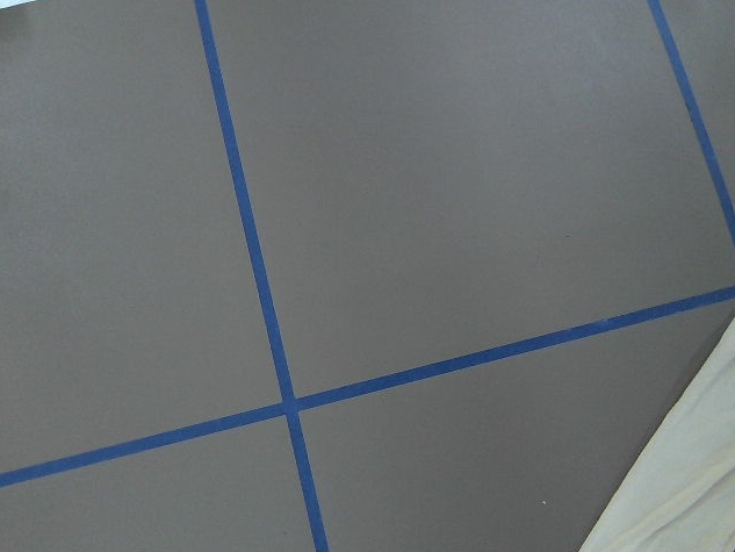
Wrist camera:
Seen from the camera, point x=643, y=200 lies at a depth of 46 cm.
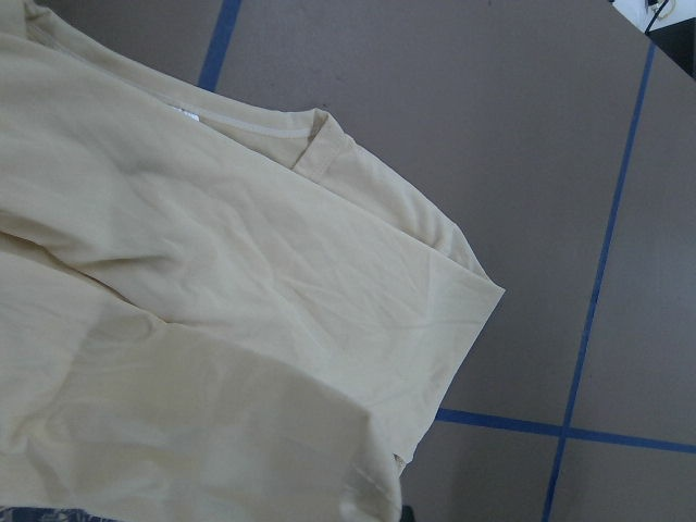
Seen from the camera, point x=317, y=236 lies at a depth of 33 cm.
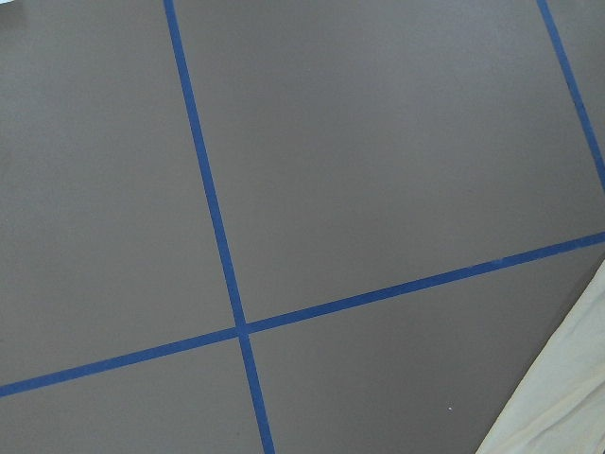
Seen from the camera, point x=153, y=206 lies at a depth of 44 cm.
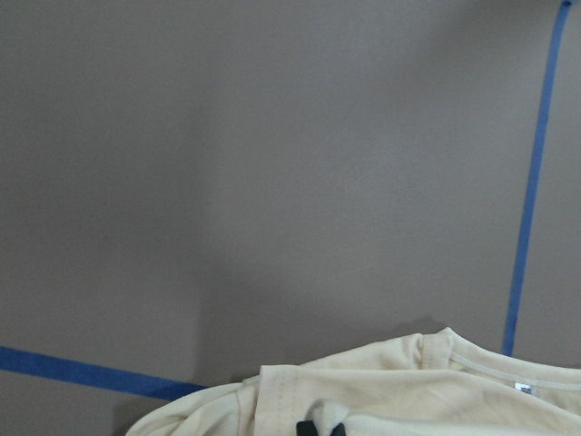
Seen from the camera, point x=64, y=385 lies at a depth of 20 cm.
